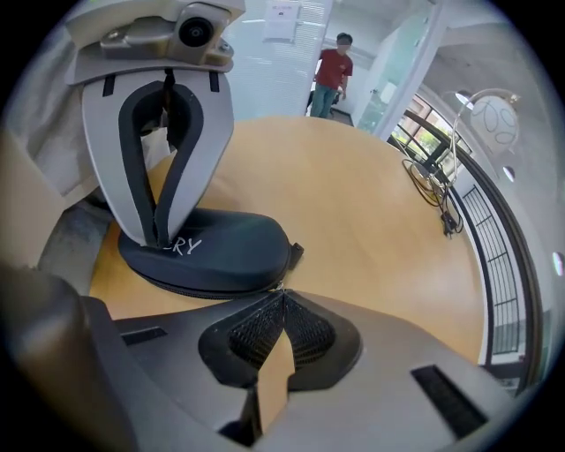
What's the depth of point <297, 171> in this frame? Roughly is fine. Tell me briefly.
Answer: It's 0.21m away.
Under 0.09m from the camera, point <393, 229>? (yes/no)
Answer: No.
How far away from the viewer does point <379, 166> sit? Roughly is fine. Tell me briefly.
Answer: Approximately 0.27m.
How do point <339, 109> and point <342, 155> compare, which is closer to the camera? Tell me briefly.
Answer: That's point <342, 155>.
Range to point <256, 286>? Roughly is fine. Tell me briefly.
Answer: It's 0.09m away.
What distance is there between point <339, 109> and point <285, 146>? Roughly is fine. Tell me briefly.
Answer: Best guess: 4.20m.
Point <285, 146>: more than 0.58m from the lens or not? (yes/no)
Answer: No.
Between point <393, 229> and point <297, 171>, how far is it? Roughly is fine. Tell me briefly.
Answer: Estimated: 0.18m.
